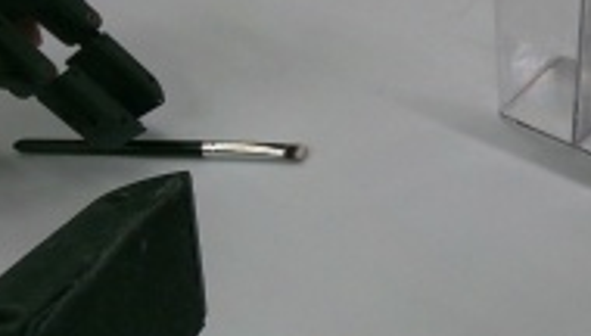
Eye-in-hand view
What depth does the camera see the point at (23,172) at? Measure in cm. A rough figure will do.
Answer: 35
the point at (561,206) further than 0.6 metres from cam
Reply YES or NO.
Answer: NO
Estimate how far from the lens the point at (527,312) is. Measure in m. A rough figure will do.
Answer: 0.23
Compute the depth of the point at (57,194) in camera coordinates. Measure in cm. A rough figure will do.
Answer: 33
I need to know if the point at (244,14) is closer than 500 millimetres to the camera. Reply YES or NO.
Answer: YES
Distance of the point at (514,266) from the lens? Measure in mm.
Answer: 242
